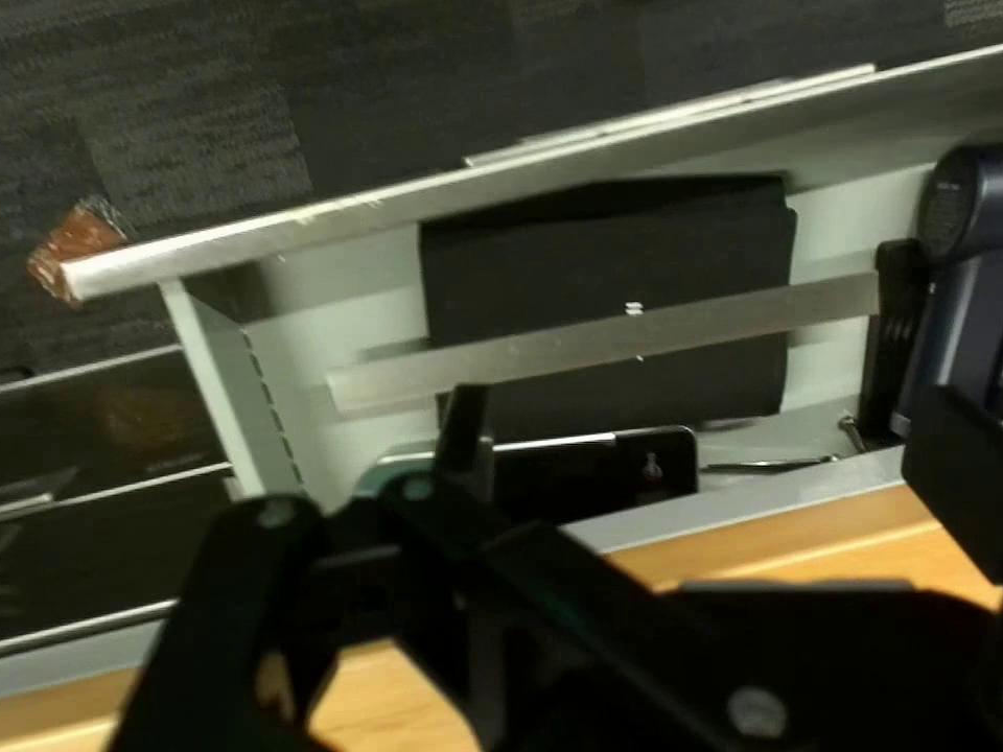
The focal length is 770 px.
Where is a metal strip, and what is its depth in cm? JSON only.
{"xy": [540, 356], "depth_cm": 46.8}
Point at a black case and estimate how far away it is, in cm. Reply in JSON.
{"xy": [613, 260], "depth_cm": 45.7}
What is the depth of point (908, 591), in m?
0.10
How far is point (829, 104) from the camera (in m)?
0.39
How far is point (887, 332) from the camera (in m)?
0.51
